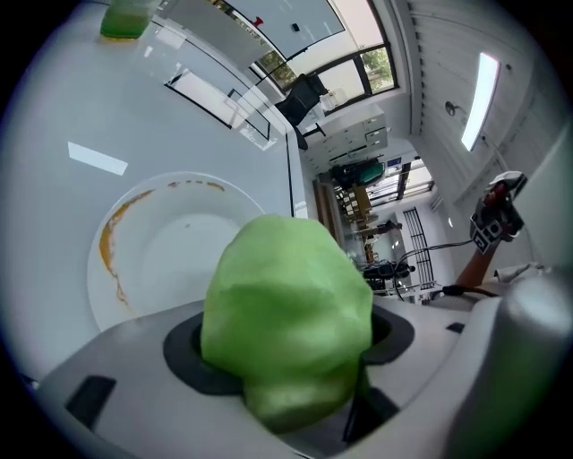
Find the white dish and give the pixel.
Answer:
(134, 261)

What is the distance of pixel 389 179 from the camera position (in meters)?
4.122

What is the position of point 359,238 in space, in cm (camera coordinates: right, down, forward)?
(250.6, 33.8, 442.9)

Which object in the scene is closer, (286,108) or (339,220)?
(286,108)

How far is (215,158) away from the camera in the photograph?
0.118m

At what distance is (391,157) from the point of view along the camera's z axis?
119.55 inches

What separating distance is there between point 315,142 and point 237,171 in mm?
2735

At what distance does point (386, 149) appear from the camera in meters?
2.809

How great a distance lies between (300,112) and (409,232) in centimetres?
590.2

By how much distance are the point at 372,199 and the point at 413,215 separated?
2.065m

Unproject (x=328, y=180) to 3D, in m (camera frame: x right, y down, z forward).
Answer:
(1.006, -1.229, 3.225)

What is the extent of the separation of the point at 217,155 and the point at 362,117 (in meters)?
2.895

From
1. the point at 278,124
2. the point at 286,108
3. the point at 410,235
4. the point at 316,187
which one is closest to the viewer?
the point at 278,124

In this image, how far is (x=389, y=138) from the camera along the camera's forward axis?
2489 millimetres

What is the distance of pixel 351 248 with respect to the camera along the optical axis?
136.30 inches

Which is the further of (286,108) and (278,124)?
(286,108)

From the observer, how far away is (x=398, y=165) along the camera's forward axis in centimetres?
331.3

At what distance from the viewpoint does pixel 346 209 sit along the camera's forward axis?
339.9cm
